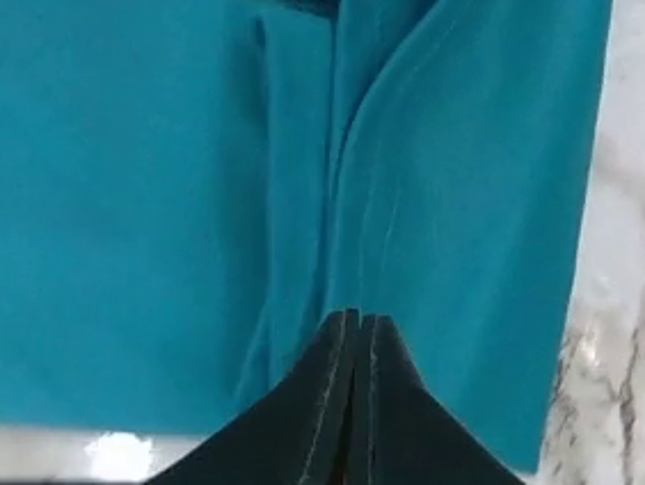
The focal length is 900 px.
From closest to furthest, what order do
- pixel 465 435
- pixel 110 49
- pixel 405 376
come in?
pixel 465 435 < pixel 405 376 < pixel 110 49

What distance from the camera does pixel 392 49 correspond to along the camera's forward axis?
0.627 feet

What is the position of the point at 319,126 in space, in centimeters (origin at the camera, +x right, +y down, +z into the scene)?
(0.0, -2.5, 19.2)

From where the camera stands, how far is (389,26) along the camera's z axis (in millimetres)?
191

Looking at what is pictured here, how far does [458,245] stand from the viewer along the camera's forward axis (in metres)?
0.205

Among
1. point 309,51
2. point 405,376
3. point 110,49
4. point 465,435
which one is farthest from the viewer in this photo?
point 110,49

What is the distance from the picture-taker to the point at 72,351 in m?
0.219

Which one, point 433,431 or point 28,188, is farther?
point 28,188

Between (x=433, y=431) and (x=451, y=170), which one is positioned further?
(x=451, y=170)

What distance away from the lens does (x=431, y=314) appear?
20.5 cm

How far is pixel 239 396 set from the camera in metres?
0.217

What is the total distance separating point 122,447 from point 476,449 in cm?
15.7

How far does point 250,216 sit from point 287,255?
0.98 inches

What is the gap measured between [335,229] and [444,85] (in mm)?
41

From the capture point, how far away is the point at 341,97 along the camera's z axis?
189 millimetres

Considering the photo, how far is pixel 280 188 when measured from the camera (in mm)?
194

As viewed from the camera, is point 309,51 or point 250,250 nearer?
point 309,51

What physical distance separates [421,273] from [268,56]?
2.32 inches

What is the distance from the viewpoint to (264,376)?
0.209 m

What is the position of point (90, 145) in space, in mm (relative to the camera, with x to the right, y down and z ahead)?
(-55, -23, 217)

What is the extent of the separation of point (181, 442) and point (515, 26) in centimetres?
13.0

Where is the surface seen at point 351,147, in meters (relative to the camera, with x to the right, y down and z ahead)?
(0.006, -0.020, 0.189)

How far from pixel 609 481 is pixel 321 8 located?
0.483ft
